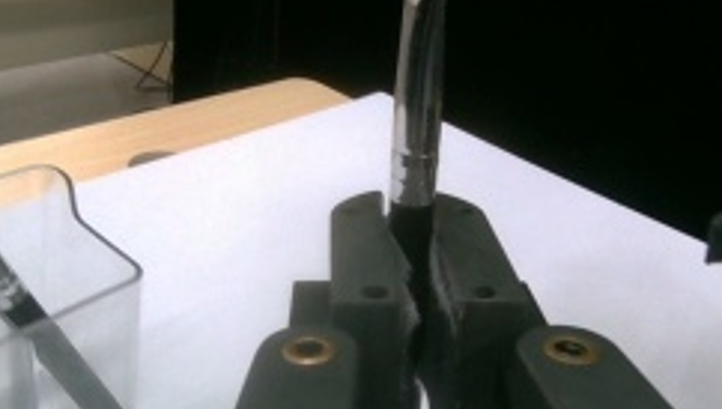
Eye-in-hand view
* **camera range gap the point at (70, 105) over the point at (678, 159):** 879 millimeters
* **camera range gap the point at (240, 37) over the brush at pixel (419, 58):** 1363 millimeters
* **camera range gap the point at (708, 386) over the point at (401, 261):** 274 millimeters
* **camera range gap the point at (607, 138) over the point at (454, 264):** 902 millimeters
* **the point at (678, 159) / the brush at pixel (419, 58) distance:** 946 millimeters
* **straight-line distance the point at (607, 138) to the point at (708, 386):** 681 millimeters
* **true distance the point at (240, 37) to the point at (454, 264):** 1447 millimeters
